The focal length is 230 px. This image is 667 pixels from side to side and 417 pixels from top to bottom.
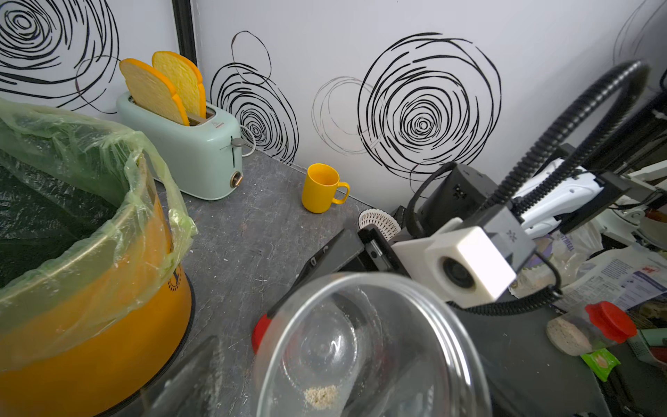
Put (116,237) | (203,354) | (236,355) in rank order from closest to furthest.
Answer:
1. (203,354)
2. (116,237)
3. (236,355)

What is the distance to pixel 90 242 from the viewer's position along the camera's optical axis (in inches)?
6.60

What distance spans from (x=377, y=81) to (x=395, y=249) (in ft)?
1.597

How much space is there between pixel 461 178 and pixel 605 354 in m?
0.665

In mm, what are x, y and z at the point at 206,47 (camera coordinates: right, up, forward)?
(-348, 429, 651)

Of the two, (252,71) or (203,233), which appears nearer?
(203,233)

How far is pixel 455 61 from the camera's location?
0.484m

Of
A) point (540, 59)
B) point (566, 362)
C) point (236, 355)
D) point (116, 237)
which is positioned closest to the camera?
point (116, 237)

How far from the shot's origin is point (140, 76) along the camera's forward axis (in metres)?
0.403

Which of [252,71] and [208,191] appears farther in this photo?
[252,71]

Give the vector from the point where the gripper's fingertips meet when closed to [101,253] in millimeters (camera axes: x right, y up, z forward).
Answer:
(-167, 22, 74)

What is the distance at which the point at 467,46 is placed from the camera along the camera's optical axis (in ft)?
1.524

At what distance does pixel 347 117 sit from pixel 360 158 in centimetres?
11.5

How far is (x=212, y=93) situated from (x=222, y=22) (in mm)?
190

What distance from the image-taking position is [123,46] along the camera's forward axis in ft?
1.735

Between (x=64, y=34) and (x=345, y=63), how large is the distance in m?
0.549

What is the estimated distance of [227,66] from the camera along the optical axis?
0.662 metres

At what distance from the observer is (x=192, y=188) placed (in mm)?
514

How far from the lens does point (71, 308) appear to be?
160 millimetres

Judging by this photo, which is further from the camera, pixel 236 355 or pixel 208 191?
pixel 208 191

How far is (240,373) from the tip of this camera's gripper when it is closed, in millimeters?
350

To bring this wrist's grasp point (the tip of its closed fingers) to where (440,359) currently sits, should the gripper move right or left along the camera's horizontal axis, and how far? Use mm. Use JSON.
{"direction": "right", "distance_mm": 36}

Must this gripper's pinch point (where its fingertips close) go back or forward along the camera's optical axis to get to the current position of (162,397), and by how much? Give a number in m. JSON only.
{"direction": "back", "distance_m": 0.032}

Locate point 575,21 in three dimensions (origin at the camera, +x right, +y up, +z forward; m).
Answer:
(0.419, 0.306, 0.401)

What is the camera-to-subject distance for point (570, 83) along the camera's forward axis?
0.449 metres

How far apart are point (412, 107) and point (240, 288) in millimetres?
534

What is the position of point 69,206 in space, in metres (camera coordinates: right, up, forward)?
(-0.328, 0.006, 0.291)
